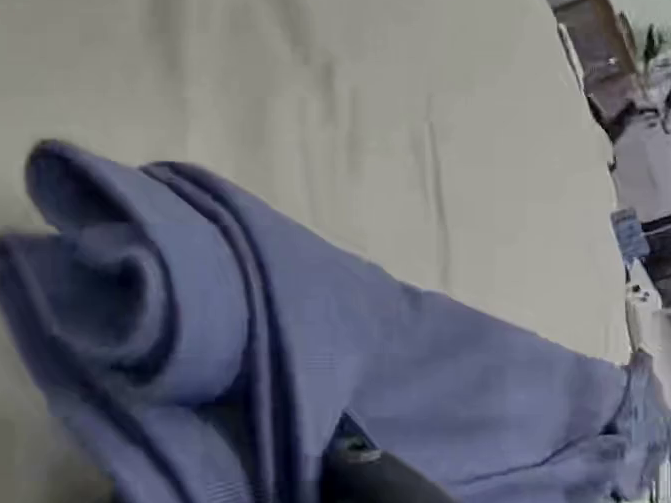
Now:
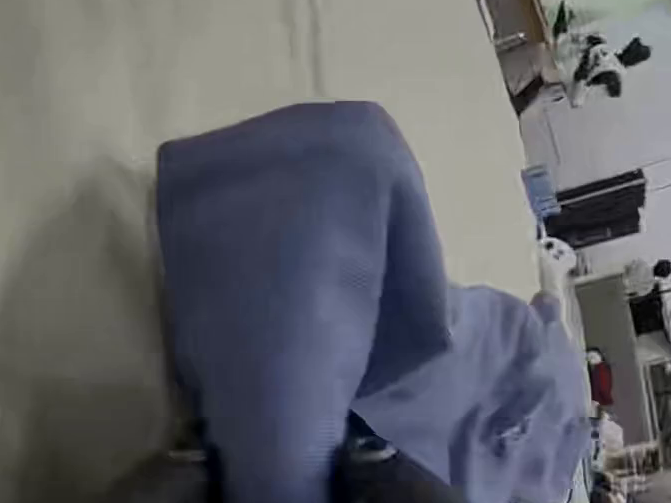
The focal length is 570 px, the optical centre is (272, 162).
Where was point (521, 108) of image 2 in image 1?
[615, 135]
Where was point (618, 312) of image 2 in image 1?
out of view
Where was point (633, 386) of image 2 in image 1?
out of view
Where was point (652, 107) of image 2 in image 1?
out of view
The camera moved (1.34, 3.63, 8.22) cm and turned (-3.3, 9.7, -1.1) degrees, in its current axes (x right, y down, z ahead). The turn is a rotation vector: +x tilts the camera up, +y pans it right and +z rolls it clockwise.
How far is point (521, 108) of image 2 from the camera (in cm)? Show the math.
In image 1: (615, 135)
Lens distortion: too large to triangulate
Depth by eye ≈ 430.2 cm
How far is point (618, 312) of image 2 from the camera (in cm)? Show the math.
In image 1: out of view, so can't triangulate
Depth by eye ≈ 313.4 cm
